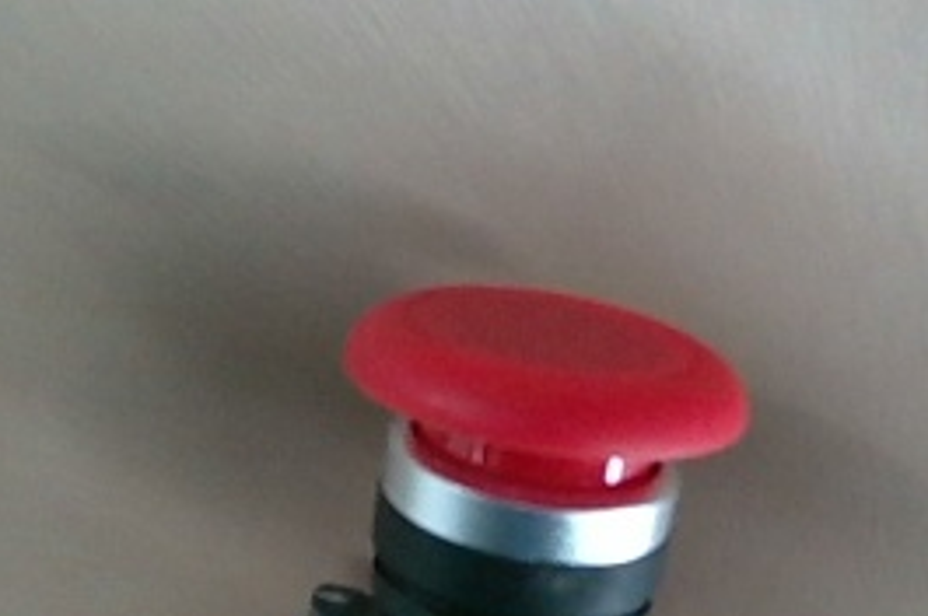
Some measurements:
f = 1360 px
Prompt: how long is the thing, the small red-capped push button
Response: About 3.9 cm.

